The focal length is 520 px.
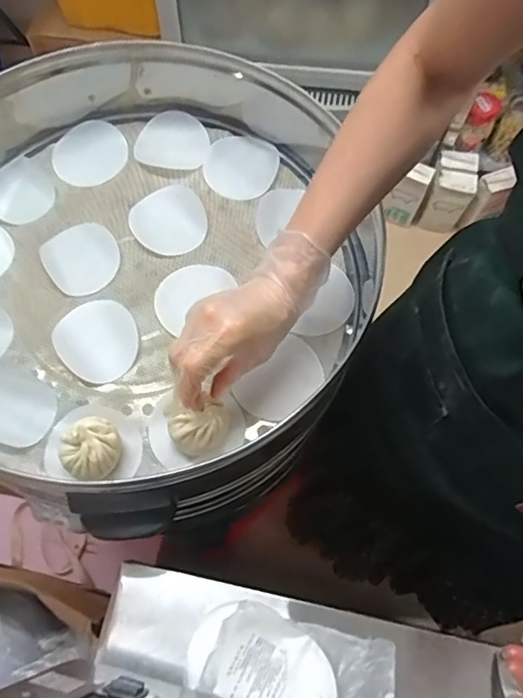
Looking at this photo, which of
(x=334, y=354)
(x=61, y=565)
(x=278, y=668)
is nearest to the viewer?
(x=278, y=668)

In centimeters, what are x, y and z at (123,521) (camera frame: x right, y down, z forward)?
(-11.8, 14.6, 43.2)

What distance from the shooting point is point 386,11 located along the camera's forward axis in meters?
1.243

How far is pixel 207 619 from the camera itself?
0.481 metres

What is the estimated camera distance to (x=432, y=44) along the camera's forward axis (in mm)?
396

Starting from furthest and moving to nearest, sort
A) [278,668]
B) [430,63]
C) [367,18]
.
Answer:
[367,18]
[278,668]
[430,63]

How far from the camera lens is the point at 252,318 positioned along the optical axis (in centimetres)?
42.7

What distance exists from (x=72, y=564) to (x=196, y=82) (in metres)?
0.849

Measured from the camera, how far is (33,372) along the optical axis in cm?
54.0

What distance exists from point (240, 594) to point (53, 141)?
58.7cm

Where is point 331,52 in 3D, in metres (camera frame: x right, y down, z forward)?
(0.164, -0.714, 1.290)

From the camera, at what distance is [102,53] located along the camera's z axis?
592mm

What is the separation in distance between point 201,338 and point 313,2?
117.1 cm

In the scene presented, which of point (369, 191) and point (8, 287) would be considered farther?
point (8, 287)

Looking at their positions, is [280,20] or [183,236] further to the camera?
[280,20]

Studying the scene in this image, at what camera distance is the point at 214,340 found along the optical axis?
0.415 m

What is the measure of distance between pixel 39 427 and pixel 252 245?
0.312m

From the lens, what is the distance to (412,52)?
401mm

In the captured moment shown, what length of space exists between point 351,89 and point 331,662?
125.4cm

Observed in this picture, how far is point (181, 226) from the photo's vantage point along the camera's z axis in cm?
62.1

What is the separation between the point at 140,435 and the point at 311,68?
112.6cm

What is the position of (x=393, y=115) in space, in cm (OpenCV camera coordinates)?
(10.0, -18.0, 41.7)

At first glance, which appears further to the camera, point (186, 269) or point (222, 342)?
point (186, 269)
